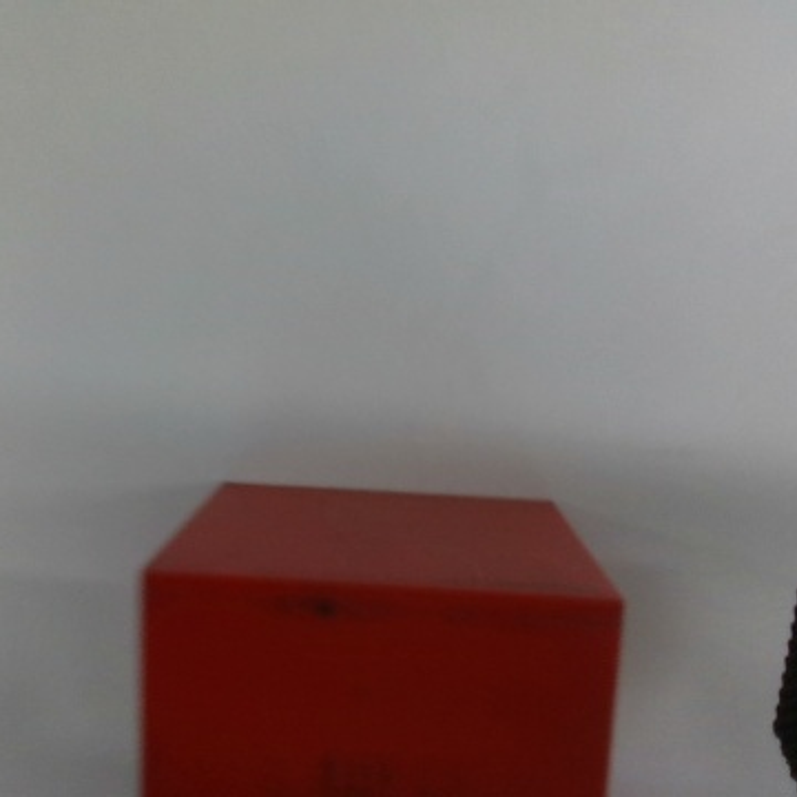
In the wrist camera image, what side-to-side and up-down translation aligns the tool tip with the red cube? Tell me briefly.

0.1 centimetres to the left and 1.0 centimetres up to line up with the red cube.

